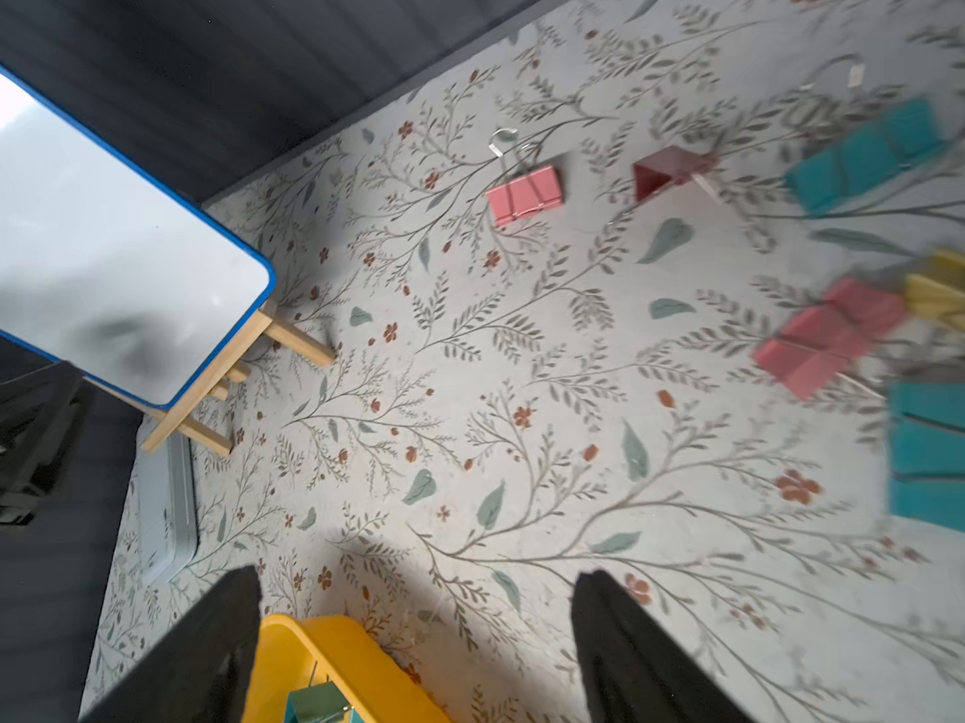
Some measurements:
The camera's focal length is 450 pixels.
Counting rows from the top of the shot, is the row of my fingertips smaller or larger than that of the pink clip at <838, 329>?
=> The row number is larger for the fingertips.
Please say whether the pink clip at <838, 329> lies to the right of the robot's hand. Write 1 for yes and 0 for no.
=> 1
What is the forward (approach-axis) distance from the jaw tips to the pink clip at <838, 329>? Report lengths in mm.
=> 109 millimeters more.
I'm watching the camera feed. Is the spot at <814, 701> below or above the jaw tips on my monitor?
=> In the picture, the spot at <814, 701> is below the jaw tips.
